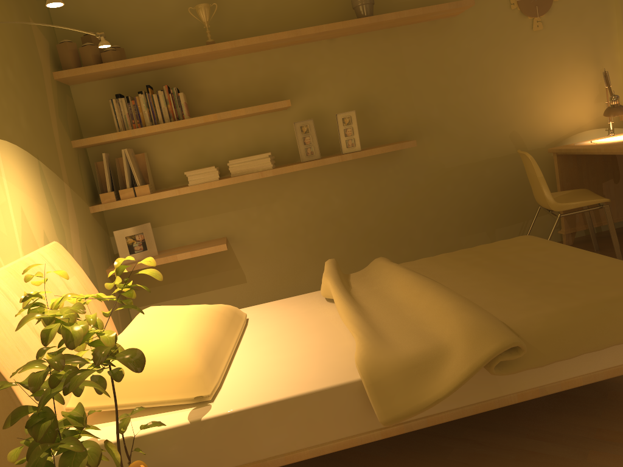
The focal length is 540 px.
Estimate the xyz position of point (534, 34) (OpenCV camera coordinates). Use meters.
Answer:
(1.57, -1.40, 3.81)

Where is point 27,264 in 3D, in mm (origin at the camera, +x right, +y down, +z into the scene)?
(-1069, 118, 2027)

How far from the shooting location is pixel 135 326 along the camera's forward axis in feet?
6.69

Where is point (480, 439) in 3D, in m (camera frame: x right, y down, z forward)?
(0.58, 0.71, 1.87)

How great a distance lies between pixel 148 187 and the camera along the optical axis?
10.9 feet

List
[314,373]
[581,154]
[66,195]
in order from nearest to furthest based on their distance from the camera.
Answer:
[314,373] → [66,195] → [581,154]

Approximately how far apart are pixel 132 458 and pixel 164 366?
0.29 meters

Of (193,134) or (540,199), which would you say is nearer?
(540,199)

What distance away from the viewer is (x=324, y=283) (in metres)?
2.41

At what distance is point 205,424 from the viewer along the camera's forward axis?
1594 mm

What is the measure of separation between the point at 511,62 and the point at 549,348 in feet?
9.03

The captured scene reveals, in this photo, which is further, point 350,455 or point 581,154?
point 581,154

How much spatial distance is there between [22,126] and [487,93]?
2.95 metres

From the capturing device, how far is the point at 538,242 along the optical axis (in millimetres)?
2594

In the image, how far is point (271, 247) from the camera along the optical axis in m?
3.76

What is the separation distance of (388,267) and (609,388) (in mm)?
986

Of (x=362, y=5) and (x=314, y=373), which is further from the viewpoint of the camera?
(x=362, y=5)

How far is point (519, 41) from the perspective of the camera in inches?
150

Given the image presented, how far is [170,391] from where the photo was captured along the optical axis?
5.54ft

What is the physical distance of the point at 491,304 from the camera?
1.92 meters

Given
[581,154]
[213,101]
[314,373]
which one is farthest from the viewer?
[581,154]

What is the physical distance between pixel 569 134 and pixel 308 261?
6.98ft

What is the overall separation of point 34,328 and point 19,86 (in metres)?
1.35
